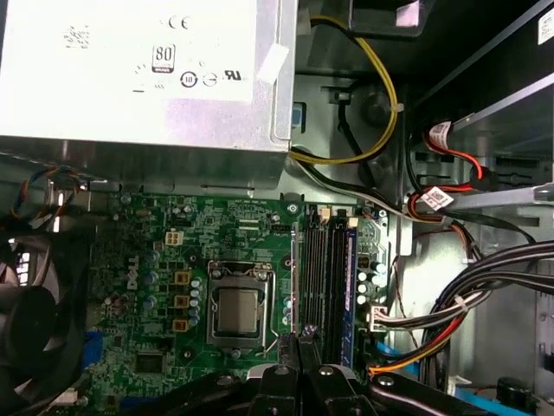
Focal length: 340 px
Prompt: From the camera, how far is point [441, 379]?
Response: It's about 21.9 cm away.

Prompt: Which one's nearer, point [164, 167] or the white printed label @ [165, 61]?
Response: It looks like the white printed label @ [165, 61] is nearer.

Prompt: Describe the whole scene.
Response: The camera looks down into an open computer case, with a green circuit board in the lower left and centre and a metal power supply with a white label above it. A black fan sits at the left edge, and coloured cables run through the metal case on the right. Part of a black gripper reaches in from the bottom of the picture.

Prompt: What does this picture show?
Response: It shows the inside of an open desktop computer seen from above, with a green motherboard, a metal power supply, a fan and bundles of cables, and a dark gripper at the bottom edge.

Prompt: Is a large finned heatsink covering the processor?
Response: No, the processor is uncovered in its socket.

